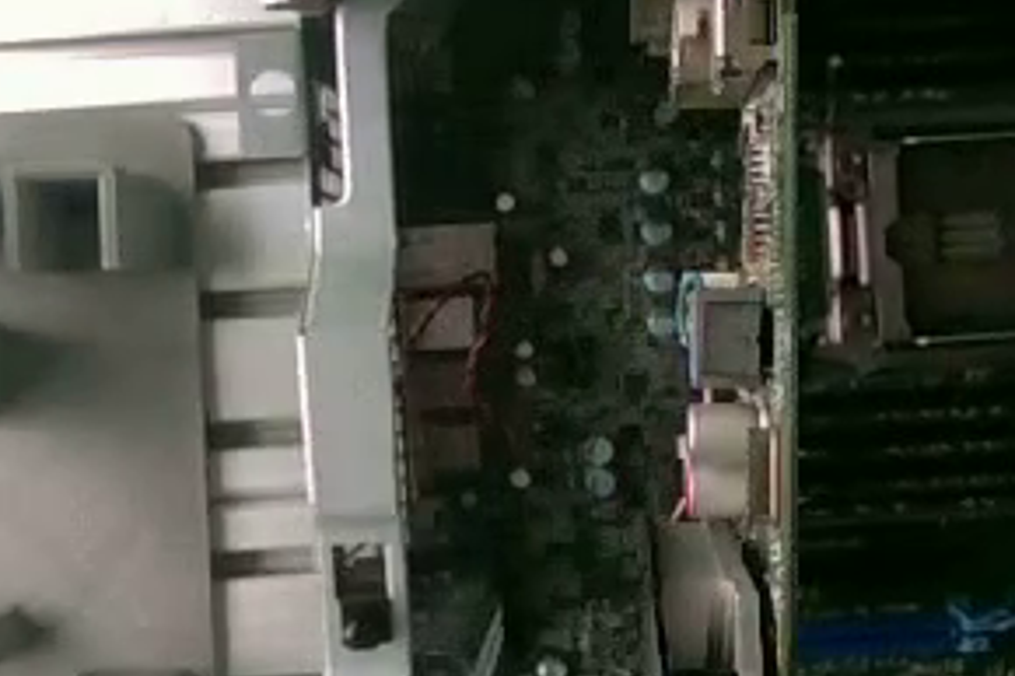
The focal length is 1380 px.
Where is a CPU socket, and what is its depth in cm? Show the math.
Position in the image: (974, 225)
Edge pixels: (964, 128), (974, 345)
Size in pixels = √((974 - 964)² + (345 - 128)²) = 217 px
Physical size ≈ 6.4 cm
Distance from the camera = focal length × physical size / size in pixels = 1380 × 6.4 / 217 = 40.7 cm
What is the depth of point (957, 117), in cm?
40.4
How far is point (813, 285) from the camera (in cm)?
40.6
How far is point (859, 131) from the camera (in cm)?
40.3
